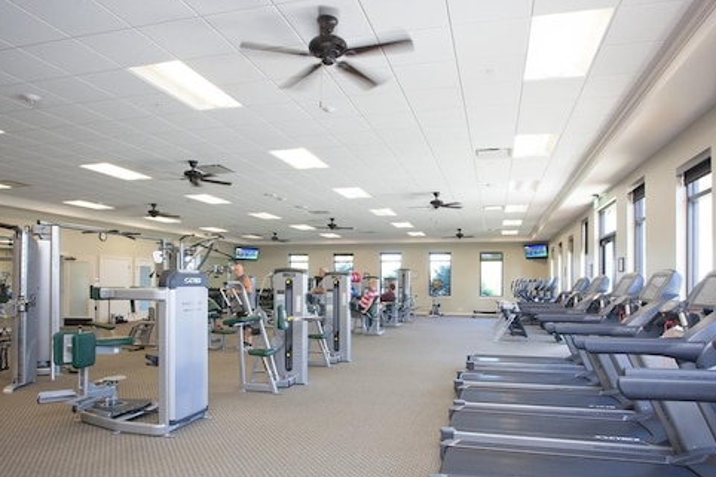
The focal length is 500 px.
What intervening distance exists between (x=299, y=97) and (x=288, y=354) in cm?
293

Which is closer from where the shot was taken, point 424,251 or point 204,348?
point 204,348

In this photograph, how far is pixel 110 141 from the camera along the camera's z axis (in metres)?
6.49

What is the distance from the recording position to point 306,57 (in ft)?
13.3

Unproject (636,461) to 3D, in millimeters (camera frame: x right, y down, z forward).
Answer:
(1641, 1319, 3014)

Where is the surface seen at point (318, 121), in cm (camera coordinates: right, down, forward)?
(-45, -132, 575)

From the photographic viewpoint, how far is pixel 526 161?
7677 mm

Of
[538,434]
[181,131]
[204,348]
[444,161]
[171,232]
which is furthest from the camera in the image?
[171,232]

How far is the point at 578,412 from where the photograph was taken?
4.09 meters

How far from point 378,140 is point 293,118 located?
134 cm

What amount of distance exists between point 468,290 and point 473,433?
16.7 meters

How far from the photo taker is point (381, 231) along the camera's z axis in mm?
16813

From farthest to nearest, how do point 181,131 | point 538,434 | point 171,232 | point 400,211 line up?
point 171,232 → point 400,211 → point 181,131 → point 538,434

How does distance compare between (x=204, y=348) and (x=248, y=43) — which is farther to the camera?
(x=204, y=348)

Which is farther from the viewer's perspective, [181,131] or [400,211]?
[400,211]

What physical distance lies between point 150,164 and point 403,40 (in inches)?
214

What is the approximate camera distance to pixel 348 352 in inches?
299

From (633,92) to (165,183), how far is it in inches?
290

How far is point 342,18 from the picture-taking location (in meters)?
3.57

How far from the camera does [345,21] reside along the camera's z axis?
361cm

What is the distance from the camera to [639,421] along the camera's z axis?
12.4 ft

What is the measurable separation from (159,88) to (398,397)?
153 inches

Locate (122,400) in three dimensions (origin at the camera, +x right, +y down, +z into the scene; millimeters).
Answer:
(-2134, 1468, 4421)
